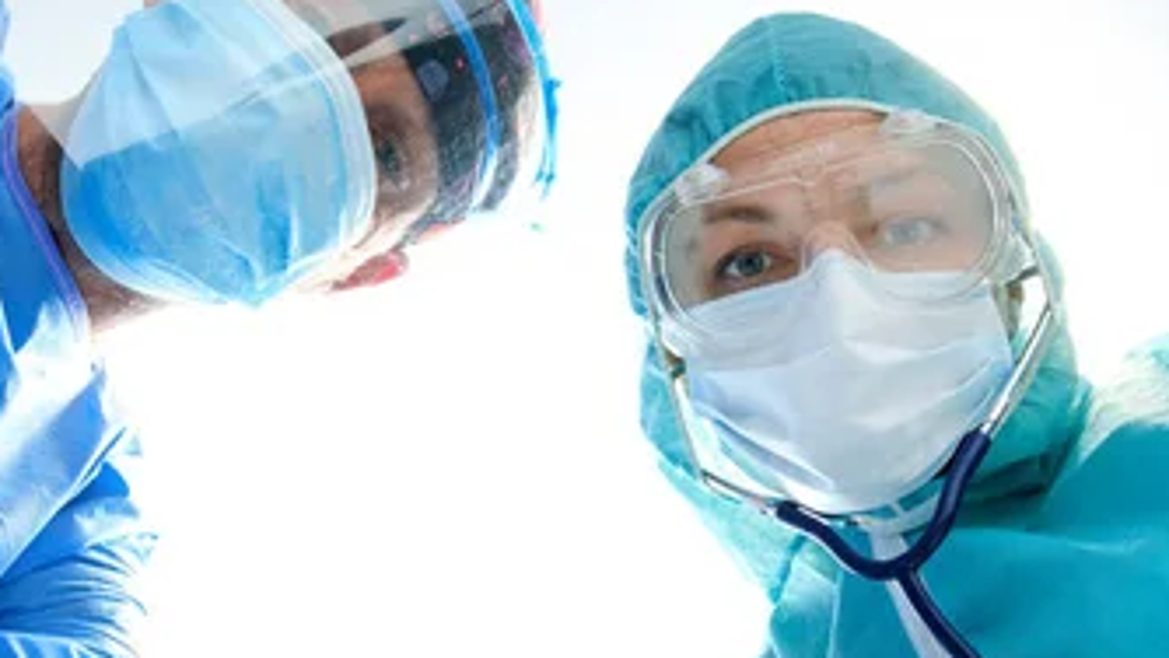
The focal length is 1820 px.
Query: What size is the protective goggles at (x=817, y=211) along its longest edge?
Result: At its longest, the protective goggles at (x=817, y=211) measures roughly 16.7 cm.
